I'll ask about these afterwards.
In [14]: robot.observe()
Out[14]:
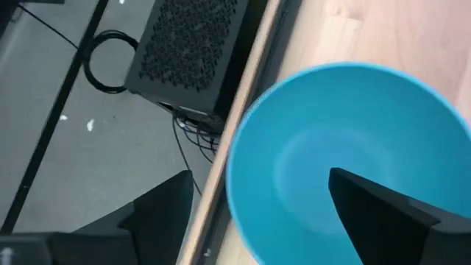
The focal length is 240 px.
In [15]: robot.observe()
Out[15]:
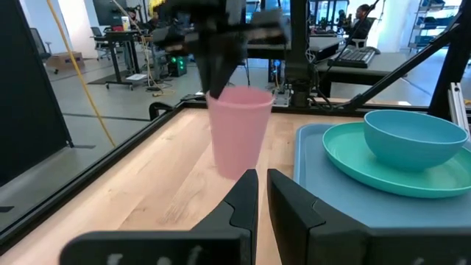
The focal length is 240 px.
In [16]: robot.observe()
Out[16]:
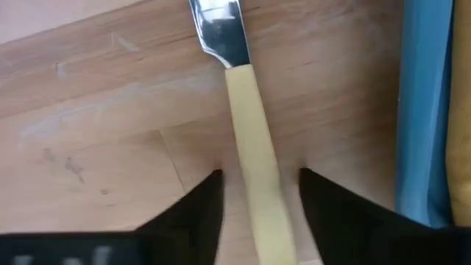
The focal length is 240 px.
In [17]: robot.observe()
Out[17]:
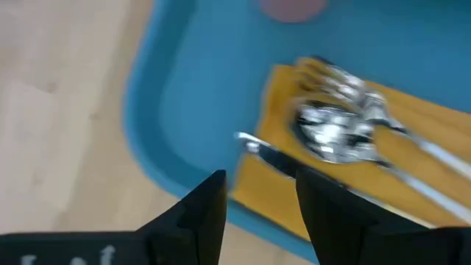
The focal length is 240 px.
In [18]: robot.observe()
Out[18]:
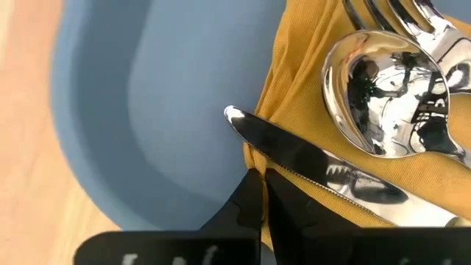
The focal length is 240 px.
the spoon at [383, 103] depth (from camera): 97 mm.
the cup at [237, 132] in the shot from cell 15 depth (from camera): 290 mm.
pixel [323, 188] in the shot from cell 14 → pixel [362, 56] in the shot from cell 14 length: 111 mm.
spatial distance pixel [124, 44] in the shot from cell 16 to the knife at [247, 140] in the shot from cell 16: 53 mm.
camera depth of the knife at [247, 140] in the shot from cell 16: 84 mm.
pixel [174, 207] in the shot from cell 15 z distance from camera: 359 mm.
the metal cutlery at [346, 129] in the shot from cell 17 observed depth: 160 mm.
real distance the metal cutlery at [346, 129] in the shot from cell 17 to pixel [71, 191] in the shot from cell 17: 230 mm.
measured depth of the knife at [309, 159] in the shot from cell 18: 104 mm.
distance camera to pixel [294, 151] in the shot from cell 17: 169 mm.
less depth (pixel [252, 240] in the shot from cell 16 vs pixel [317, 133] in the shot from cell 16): Pixel [317, 133] in the shot from cell 16.
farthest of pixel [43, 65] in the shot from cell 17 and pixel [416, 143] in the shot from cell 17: Pixel [43, 65] in the shot from cell 17.
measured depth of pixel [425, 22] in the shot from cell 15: 4560 mm.
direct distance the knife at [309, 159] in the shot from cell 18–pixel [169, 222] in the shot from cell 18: 65 mm.
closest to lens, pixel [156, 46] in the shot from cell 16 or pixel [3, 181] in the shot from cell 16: Pixel [156, 46] in the shot from cell 16.
